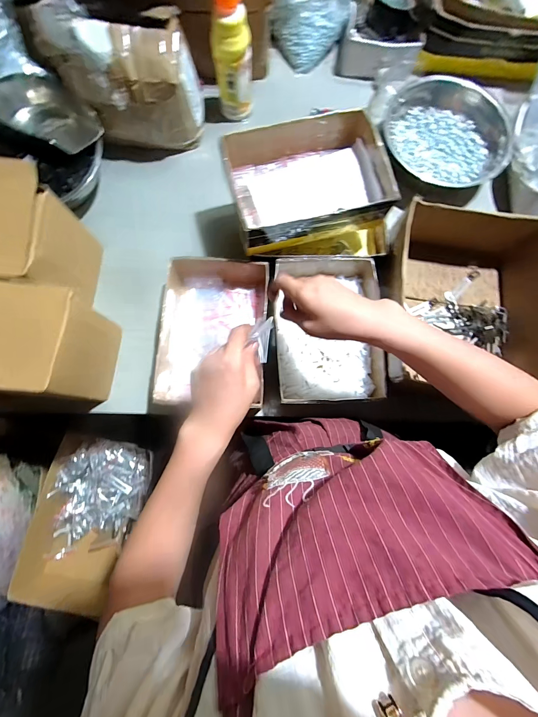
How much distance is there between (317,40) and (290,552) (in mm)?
928

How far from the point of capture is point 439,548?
0.658 feet

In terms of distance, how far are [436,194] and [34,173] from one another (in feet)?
2.306

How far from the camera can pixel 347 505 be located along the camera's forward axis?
9.46 inches

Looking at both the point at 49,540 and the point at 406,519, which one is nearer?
the point at 406,519

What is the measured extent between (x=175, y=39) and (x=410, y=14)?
52.3 cm

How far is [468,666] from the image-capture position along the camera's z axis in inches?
5.67

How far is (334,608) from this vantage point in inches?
7.26

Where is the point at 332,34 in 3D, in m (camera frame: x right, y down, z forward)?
(0.136, -0.691, 0.633)

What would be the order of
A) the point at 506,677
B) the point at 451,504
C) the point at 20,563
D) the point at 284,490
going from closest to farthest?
the point at 506,677
the point at 451,504
the point at 284,490
the point at 20,563

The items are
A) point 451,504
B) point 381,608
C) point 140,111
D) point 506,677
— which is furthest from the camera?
point 140,111

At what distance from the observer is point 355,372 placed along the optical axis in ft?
1.746

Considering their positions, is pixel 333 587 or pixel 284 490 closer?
pixel 333 587

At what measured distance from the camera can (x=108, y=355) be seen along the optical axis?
1.673 ft

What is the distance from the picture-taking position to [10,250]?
15.82 inches

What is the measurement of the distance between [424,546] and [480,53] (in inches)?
35.89

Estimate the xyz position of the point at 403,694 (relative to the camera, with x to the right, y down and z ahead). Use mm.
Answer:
(71, 177, 156)

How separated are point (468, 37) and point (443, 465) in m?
0.824

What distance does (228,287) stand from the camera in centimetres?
56.4

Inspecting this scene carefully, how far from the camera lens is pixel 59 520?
0.698 meters

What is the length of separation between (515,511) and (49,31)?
82.8cm

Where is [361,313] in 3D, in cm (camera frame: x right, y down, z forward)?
(10.5, -5.0, 33.6)

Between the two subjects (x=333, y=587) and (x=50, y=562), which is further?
(x=50, y=562)
